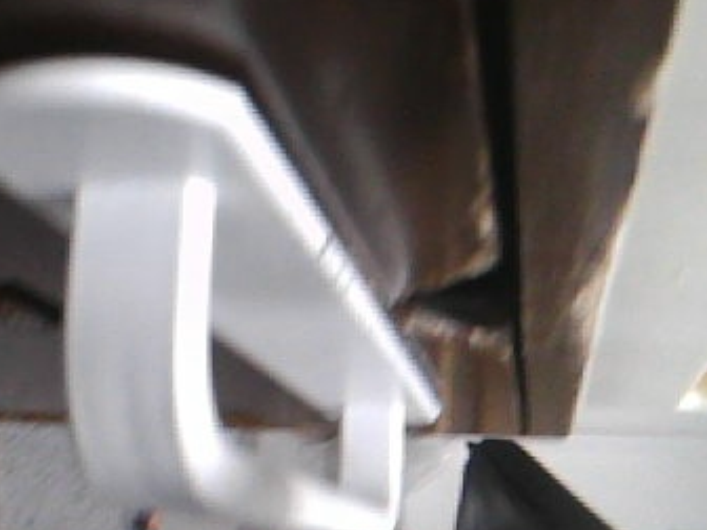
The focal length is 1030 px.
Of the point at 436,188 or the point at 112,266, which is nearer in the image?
the point at 112,266

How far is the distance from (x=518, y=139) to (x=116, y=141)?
1.87 inches

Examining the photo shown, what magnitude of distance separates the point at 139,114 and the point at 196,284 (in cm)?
2.0

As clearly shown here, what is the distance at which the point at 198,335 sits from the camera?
0.097 meters

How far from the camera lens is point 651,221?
15.7 cm

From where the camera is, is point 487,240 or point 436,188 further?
point 487,240

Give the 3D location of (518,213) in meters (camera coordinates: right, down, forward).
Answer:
(0.022, -0.007, 0.141)

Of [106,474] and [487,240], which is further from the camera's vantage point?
[487,240]

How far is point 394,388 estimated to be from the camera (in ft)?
0.649

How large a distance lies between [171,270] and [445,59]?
0.102 feet

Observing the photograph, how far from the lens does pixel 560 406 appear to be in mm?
277

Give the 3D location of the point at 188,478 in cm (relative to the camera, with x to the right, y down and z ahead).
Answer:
(-1.6, 2.0, 9.9)

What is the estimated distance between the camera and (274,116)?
0.094 metres

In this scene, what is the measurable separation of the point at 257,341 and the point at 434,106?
0.064 metres

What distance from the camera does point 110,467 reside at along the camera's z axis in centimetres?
10.1

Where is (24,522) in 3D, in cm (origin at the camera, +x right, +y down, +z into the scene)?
(-13.4, 10.5, 41.9)

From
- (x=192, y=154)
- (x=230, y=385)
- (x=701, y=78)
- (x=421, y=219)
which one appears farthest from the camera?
(x=230, y=385)

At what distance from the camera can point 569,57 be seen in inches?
3.86

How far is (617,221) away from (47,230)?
0.079m

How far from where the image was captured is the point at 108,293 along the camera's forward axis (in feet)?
0.315

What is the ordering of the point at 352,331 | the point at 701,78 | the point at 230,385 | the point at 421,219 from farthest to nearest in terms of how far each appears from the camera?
the point at 230,385 → the point at 352,331 → the point at 421,219 → the point at 701,78

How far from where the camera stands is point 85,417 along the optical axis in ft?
0.326

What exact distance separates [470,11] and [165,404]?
0.044 metres
